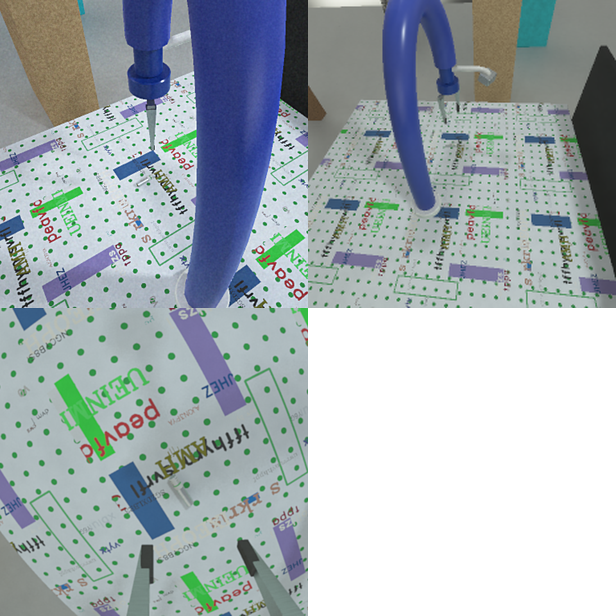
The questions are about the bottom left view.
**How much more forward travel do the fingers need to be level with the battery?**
Along where the gripper points, the separation between its tips and the battery is 5.3 inches.

